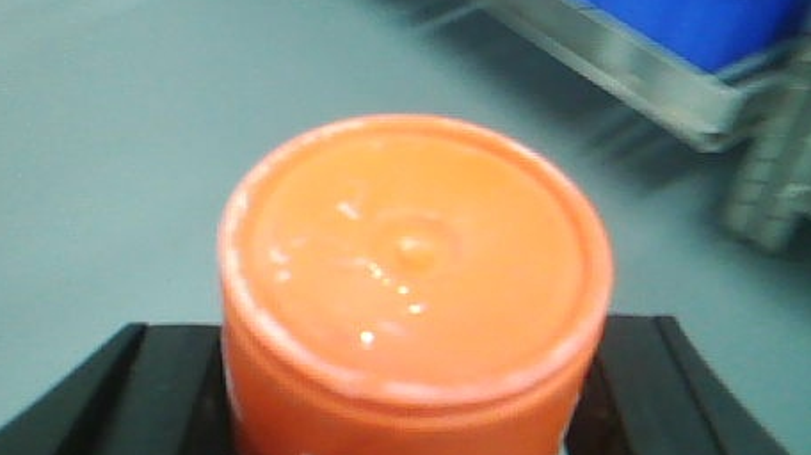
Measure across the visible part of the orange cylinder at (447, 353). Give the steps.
Actual span ≈ 4.3 cm
Opposite edges: (224, 353), (591, 353)
Span in the image = 591 - 224 = 367 px
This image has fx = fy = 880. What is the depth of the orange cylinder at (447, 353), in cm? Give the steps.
Depth = focal length · actual span / span in the image = 880 · 4.3 / 367 = 10.3 cm
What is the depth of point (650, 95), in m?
1.427
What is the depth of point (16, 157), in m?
1.599
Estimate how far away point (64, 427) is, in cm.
9.4
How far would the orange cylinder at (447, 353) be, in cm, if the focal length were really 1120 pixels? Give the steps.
Depth = focal length · actual span / span in the image = 1120 · 4.3 / 367 = 13.1 cm
